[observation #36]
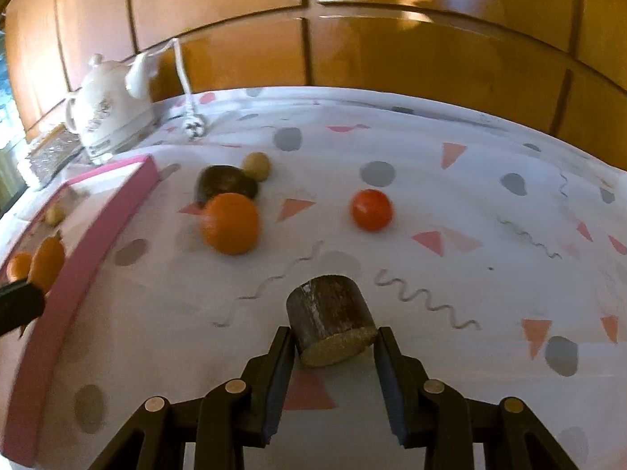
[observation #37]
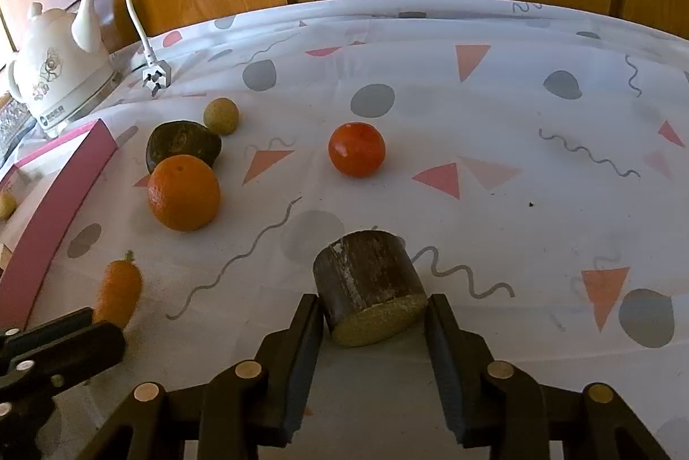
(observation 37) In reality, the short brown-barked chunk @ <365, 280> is 3.2cm wide.
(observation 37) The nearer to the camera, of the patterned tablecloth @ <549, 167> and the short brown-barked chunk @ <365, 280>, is the short brown-barked chunk.
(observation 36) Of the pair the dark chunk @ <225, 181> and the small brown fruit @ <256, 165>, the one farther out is the small brown fruit.
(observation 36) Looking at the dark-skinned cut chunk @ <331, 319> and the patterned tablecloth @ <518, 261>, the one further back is the patterned tablecloth.
